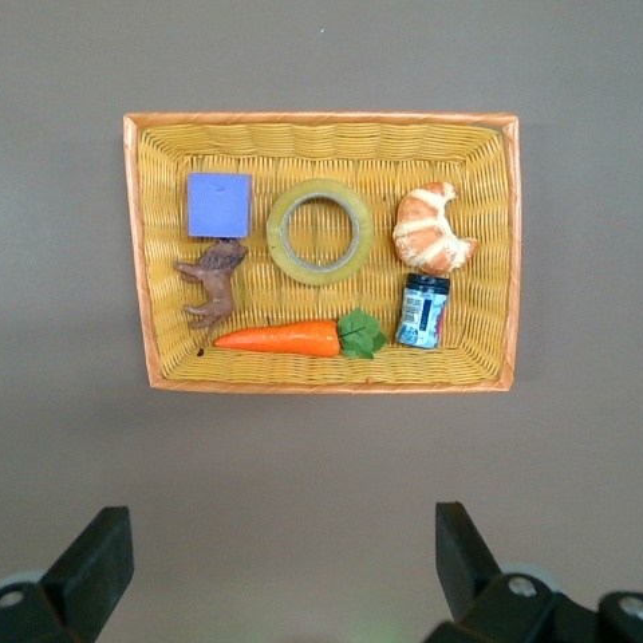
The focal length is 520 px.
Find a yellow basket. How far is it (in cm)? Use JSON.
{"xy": [383, 154], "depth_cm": 56.1}
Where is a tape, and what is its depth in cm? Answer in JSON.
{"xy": [318, 188], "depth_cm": 55.4}
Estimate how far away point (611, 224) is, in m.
0.59
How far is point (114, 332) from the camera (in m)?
0.61
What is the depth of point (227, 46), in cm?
55.8
